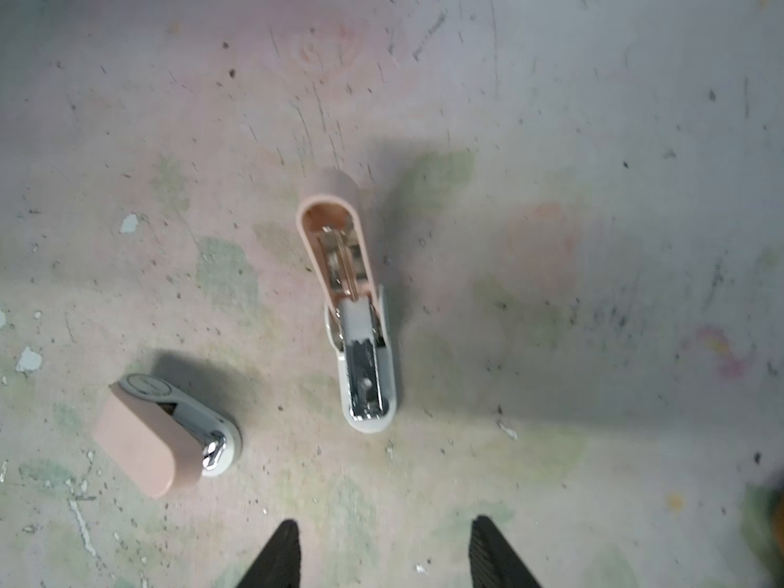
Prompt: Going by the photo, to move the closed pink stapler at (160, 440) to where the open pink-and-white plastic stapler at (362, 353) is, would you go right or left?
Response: right

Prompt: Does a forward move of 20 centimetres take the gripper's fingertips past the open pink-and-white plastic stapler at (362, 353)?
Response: yes

